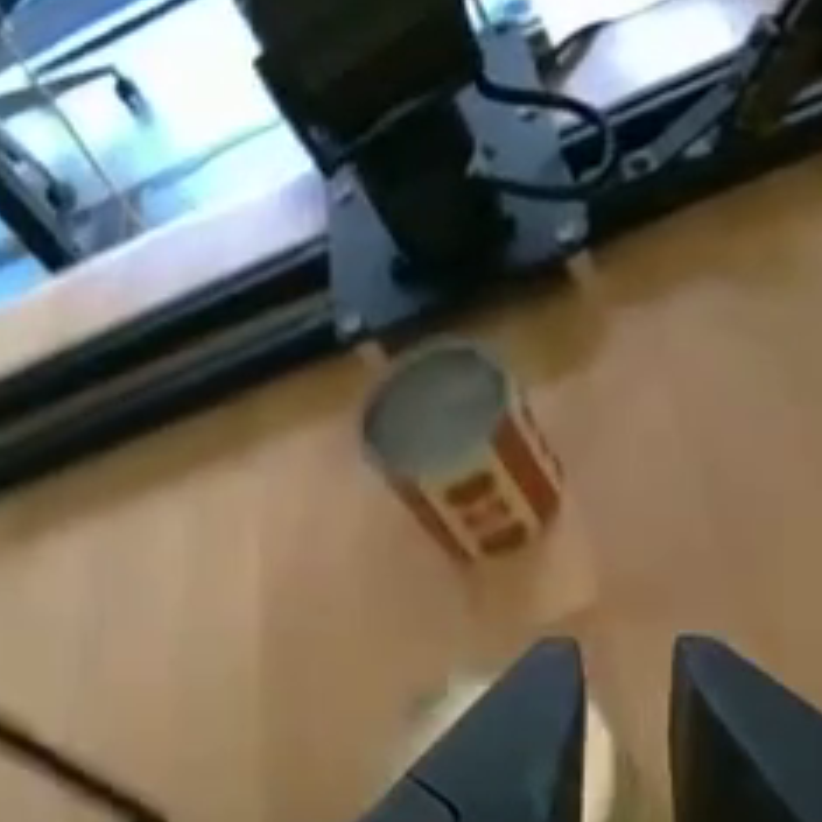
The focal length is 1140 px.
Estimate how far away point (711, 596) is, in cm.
39.8
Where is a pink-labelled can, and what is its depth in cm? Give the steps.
Location: (452, 438)
Edges: (398, 360), (530, 537)
Size in pixels = √((530 - 398)² + (537 - 360)²) = 221 px
Physical size ≈ 8.5 cm
Distance = focal length · physical size / size in pixels = 1140 · 8.5 / 221 = 43.8 cm
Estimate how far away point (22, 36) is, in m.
2.663
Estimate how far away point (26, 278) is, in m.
2.402
